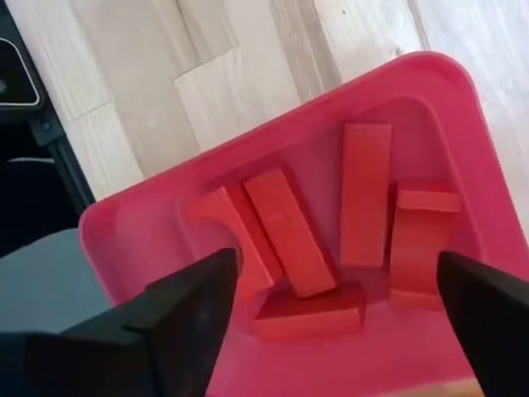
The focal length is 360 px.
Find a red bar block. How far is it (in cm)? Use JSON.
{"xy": [326, 314], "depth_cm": 18.8}
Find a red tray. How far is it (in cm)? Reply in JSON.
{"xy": [412, 95], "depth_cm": 18.4}
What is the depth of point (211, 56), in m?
0.204
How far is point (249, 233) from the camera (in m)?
0.191
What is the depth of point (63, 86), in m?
0.230
